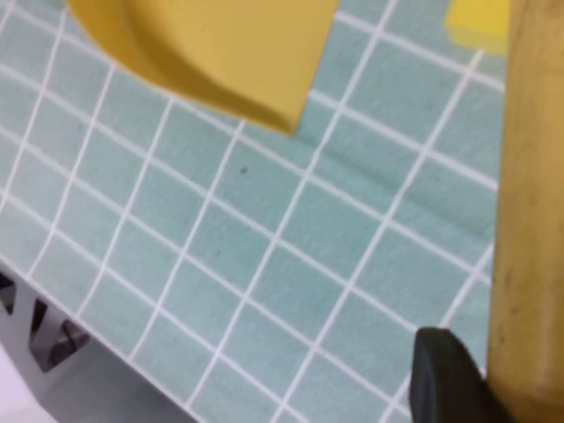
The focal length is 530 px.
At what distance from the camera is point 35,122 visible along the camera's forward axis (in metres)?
0.36

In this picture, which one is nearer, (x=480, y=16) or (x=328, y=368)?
(x=480, y=16)

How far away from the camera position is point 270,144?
0.29 m

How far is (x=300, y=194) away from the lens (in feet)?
0.94

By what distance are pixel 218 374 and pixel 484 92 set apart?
20.9 centimetres

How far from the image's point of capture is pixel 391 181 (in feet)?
0.87

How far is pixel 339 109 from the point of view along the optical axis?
0.27 m

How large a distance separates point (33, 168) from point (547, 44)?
346 millimetres

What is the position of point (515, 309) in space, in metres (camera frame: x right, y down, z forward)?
(0.038, 0.014, 0.088)

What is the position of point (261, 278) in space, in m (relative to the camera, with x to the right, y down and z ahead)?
(-0.011, 0.031, 0.299)

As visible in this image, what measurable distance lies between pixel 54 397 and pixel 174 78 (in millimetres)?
341

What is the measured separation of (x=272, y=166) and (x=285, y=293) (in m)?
0.07

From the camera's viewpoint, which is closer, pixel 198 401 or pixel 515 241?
pixel 515 241

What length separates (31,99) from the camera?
360 mm

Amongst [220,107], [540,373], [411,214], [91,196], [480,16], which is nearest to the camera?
[540,373]

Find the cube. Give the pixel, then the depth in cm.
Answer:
[480,21], 23.4 cm

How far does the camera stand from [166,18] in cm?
30.9

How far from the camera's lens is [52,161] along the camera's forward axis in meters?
0.36
